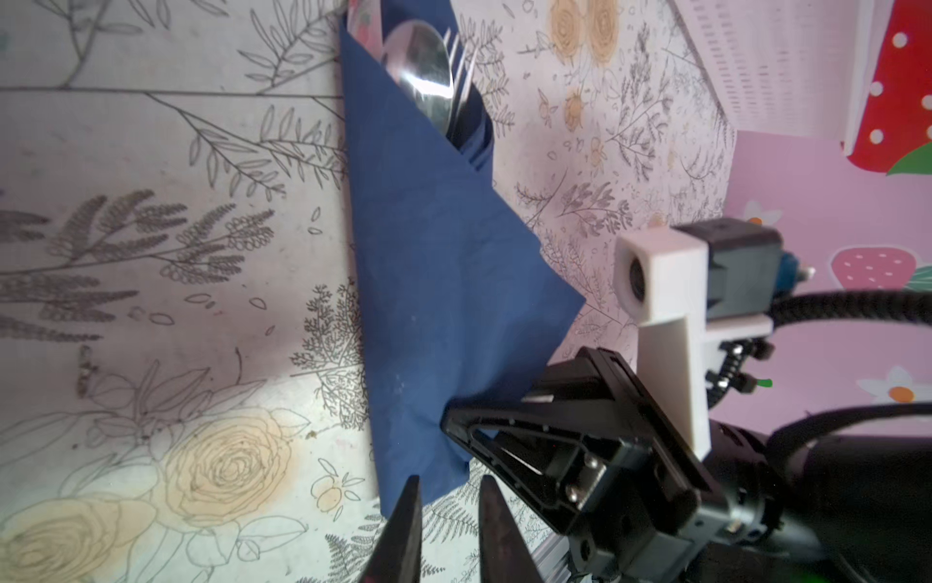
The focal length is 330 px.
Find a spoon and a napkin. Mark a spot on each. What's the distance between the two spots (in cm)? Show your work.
Spoon: pixel (415, 61), depth: about 12.6 cm
Napkin: pixel (467, 308), depth: about 15.0 cm
Gap across the image: about 9.2 cm
Depth gap = 15.0 - 12.6 = 2.4 cm
Straight-line distance = sqrt(gap across the image^2 + depth gap^2) = sqrt(9.2^2 + 2.4^2) = 9.5 cm
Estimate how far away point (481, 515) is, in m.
0.080
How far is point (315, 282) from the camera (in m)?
0.121
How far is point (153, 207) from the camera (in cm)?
8.9
